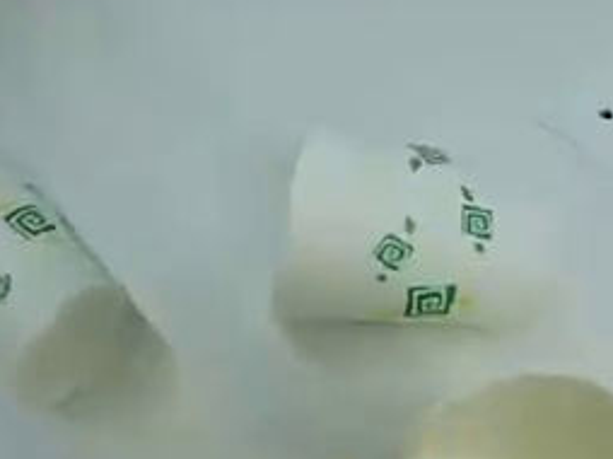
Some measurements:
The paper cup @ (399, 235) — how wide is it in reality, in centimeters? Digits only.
5.8
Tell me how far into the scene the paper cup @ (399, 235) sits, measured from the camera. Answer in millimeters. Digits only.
149
